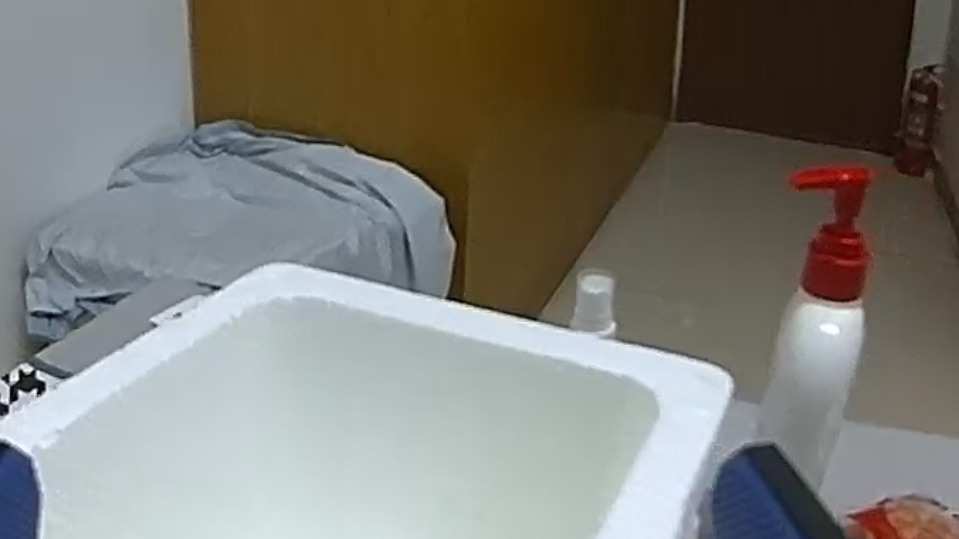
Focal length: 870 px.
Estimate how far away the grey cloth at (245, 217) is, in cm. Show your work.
Actual size ≈ 68.9 cm
Edges: (31, 243), (439, 195)
Size in pixels = √((439 − 31)² + (243 − 195)²) = 411 px
Depth = focal length × actual size / size in pixels = 870 × 68.9 / 411 = 145.8 cm
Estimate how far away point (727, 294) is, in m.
2.258
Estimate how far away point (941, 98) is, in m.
3.048
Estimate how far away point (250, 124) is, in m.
1.708
